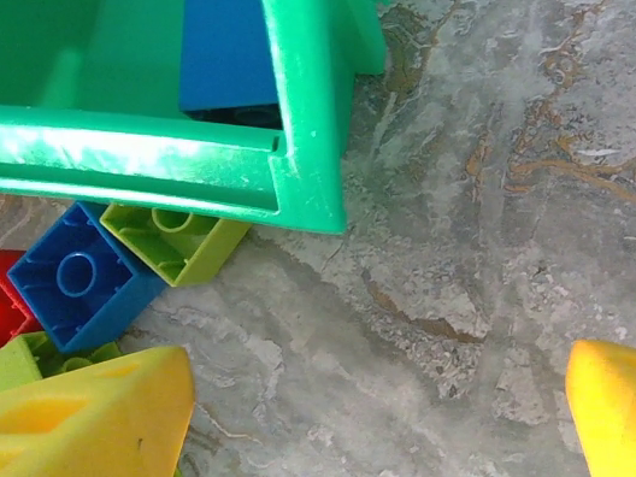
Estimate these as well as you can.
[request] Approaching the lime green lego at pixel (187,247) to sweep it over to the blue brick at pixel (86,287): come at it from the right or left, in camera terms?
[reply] Right
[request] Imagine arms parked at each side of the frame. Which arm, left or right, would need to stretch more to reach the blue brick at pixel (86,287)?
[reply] Right
